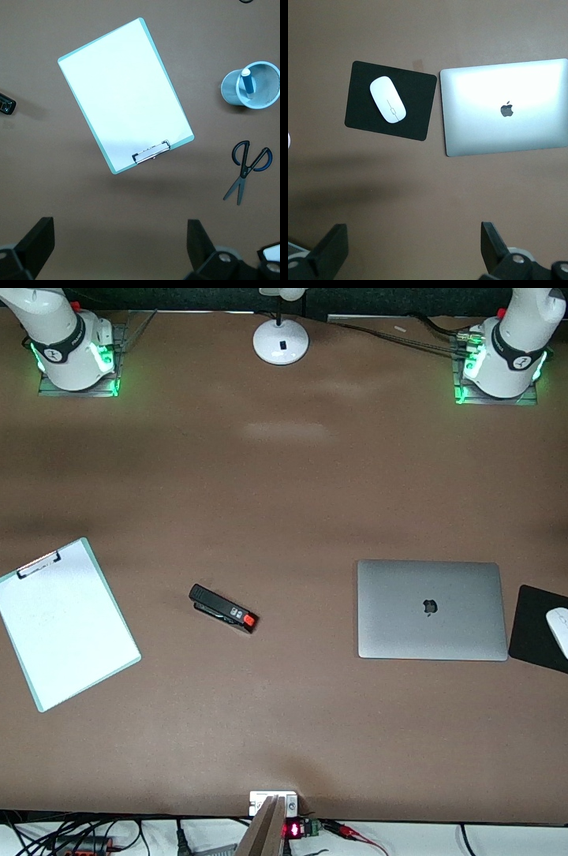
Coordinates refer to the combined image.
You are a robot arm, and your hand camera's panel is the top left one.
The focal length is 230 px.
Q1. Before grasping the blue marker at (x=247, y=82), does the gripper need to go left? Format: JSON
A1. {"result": false}

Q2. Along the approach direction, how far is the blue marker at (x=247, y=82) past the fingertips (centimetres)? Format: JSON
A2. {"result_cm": 29.8}

